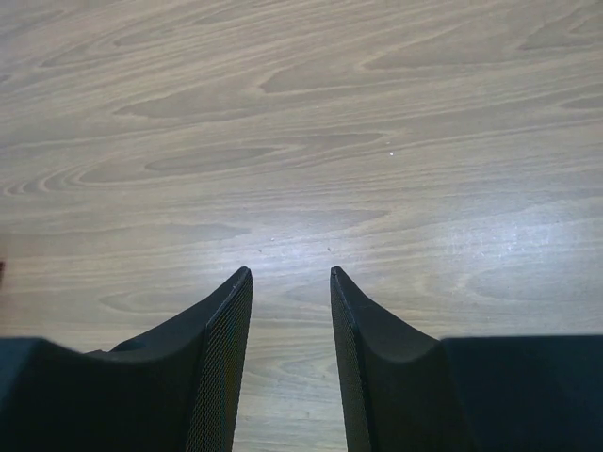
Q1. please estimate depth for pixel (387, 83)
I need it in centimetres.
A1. 34.5 centimeters.

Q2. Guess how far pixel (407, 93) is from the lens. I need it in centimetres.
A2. Its depth is about 33.9 centimeters.

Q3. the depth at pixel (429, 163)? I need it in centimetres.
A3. I'd estimate 32.4 centimeters.

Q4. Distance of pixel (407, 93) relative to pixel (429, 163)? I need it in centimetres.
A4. It comes to 7.0 centimeters.

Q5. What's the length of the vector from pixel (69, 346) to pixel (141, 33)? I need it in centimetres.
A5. Just about 37.6 centimeters.

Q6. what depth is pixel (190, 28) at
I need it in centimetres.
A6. Somewhere near 42.3 centimeters.

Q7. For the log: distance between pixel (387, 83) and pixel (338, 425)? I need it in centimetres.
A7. Straight line: 31.1 centimeters.

